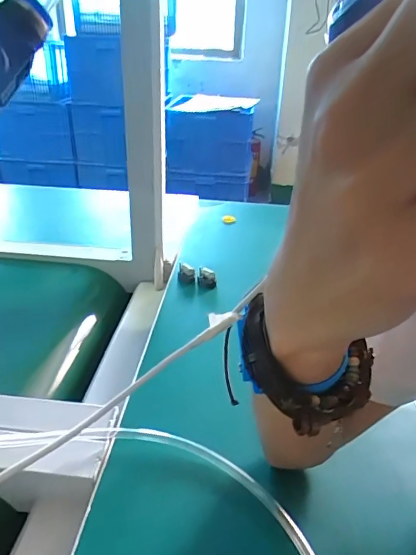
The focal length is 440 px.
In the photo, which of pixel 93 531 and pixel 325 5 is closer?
pixel 93 531

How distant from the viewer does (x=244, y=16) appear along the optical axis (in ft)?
7.71

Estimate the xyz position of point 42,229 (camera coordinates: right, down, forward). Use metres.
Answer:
(-0.365, -0.105, 0.971)

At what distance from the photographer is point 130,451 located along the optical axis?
1.256 ft

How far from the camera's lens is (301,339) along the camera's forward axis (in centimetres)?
16.2

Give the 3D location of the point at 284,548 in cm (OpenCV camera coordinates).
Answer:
(5.5, 19.6, 31.8)

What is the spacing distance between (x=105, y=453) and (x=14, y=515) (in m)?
0.10

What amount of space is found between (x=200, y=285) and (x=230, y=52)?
2.19 metres

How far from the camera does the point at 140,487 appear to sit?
0.36 meters

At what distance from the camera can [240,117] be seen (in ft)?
7.21

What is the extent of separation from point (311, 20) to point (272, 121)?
588 millimetres

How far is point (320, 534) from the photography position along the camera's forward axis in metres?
0.33

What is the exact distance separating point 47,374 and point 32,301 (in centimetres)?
11.4

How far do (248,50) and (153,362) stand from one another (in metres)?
2.37

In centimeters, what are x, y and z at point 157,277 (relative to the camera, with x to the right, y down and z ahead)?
(-7.7, 0.0, 67.0)

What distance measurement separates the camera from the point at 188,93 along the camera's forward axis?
240.8 cm

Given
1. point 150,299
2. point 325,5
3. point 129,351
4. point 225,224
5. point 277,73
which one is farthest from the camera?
point 277,73

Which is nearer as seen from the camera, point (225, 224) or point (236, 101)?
point (225, 224)

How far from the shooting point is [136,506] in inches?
13.59

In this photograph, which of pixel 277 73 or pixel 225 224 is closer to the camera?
pixel 225 224

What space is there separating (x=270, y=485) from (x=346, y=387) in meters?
0.20

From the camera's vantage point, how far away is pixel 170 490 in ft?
1.17

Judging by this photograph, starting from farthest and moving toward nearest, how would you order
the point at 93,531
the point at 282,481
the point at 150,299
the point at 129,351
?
the point at 150,299, the point at 129,351, the point at 282,481, the point at 93,531
